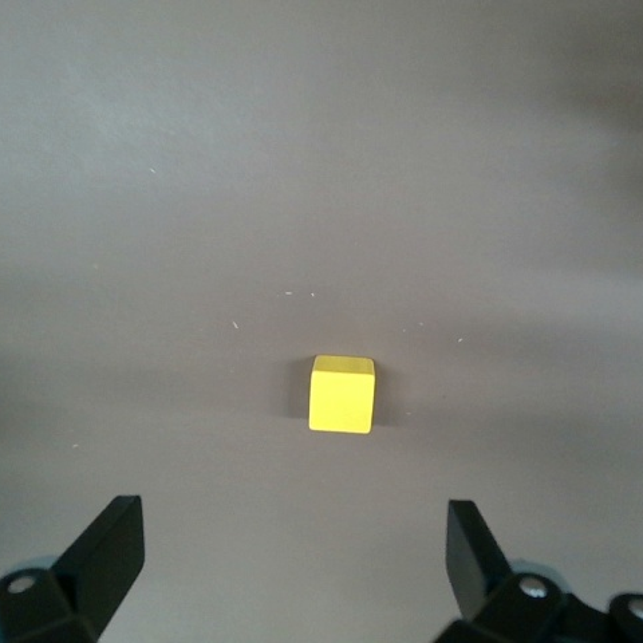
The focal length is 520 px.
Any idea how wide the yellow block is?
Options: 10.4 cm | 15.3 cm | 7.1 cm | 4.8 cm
4.8 cm

